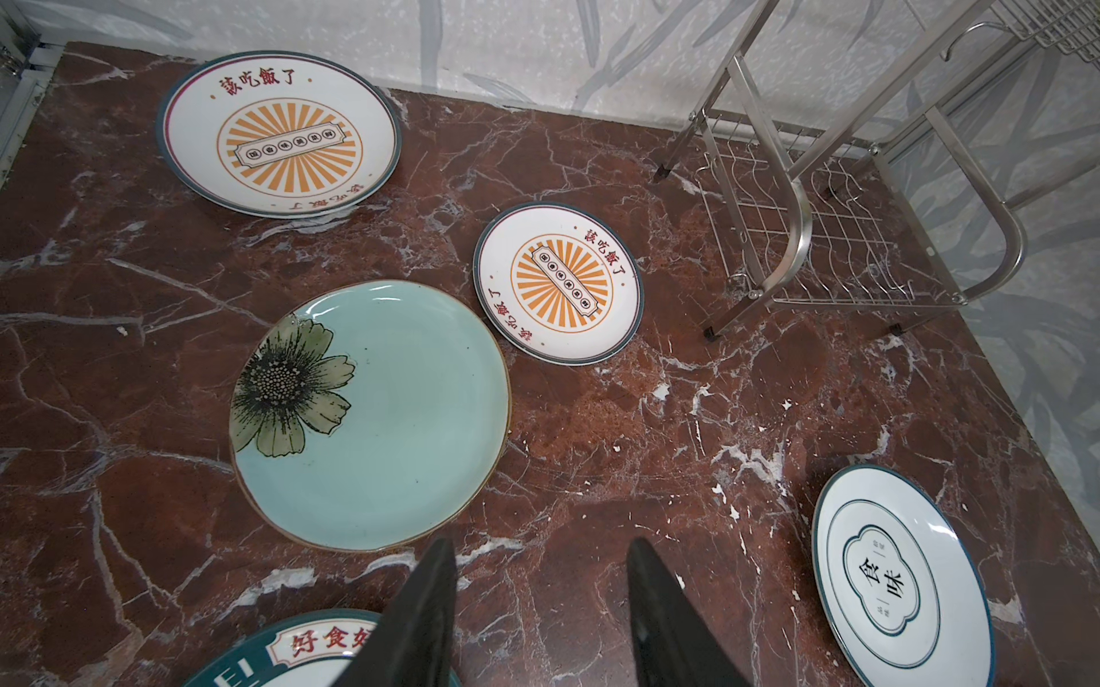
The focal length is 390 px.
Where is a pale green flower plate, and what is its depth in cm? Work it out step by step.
Location: (372, 402)
Endpoints: (326, 294), (413, 538)
Size in pixels = √((413 − 326)² + (538 − 294)²) = 259 px
True size ≈ 19.2 cm
Depth = focal length × true size / size in pixels = 390 × 19.2 / 259 = 28.9 cm
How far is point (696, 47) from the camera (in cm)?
51.3
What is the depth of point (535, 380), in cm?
36.3
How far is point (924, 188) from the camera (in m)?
0.685
